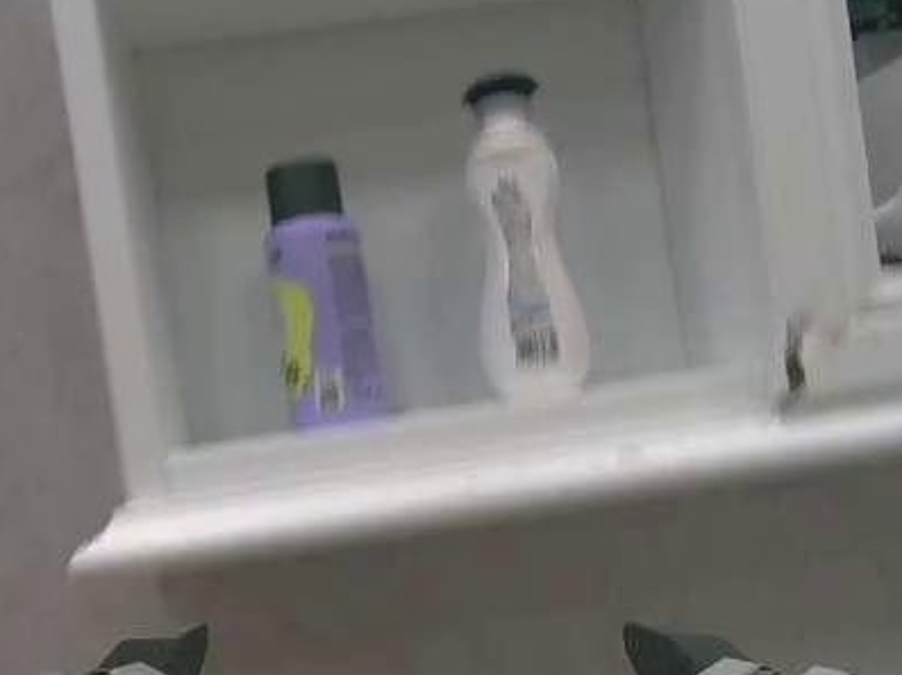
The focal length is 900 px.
**Question:** Not the length, the width: how wide is the purple bottle at (319, 285), in m? Answer in JSON.
**Answer:** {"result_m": 0.041}

